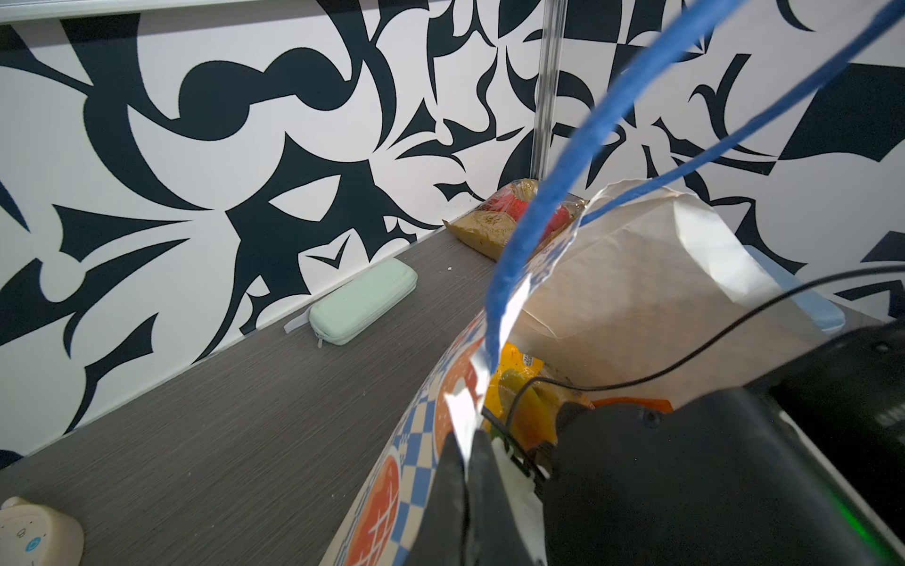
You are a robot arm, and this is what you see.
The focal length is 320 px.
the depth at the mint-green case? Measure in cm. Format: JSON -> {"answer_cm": 48.5}
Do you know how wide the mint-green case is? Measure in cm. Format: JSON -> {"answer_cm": 7.6}
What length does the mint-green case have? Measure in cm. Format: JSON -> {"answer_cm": 17.5}
